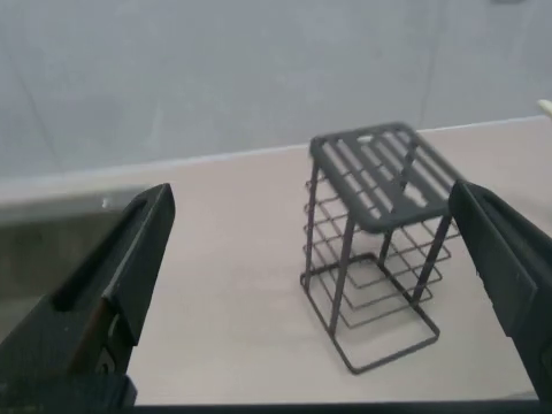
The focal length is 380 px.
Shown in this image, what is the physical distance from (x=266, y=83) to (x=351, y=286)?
0.426 meters

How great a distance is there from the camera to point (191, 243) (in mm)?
543

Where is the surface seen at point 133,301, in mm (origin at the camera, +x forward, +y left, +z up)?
(95, 36, -24)

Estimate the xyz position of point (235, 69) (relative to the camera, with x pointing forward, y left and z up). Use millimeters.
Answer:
(676, 73, 246)

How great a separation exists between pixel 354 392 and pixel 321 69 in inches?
22.45

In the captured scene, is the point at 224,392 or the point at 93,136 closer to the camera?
the point at 224,392

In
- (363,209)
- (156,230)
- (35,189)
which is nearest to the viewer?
(156,230)

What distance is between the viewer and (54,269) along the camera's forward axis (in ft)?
2.092

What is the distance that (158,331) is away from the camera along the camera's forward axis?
41.8 cm

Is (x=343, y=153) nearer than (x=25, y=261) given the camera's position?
Yes

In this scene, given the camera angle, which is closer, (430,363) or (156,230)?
(156,230)

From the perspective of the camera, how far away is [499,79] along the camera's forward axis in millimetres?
824

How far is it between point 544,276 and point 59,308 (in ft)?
0.354

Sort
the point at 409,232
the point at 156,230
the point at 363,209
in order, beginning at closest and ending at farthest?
1. the point at 156,230
2. the point at 363,209
3. the point at 409,232

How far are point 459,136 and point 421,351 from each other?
57.3 centimetres

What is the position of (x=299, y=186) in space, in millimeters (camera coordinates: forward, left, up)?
(660, -42, 35)

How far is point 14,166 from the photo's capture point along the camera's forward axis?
678 millimetres

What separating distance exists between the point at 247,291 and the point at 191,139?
379 millimetres

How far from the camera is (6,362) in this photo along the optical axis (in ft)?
0.224

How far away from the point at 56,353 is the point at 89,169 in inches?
28.55

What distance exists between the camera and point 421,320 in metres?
0.411

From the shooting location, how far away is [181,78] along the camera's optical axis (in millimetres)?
663

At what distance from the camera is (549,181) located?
2.100ft
